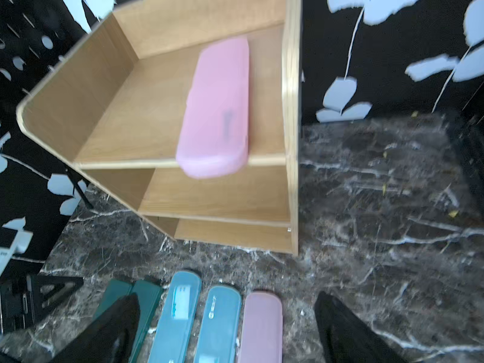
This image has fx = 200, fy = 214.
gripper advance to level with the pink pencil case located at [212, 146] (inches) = 4.6
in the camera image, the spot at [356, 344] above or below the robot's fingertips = below
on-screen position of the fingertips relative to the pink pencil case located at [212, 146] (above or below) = below
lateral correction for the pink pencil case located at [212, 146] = left
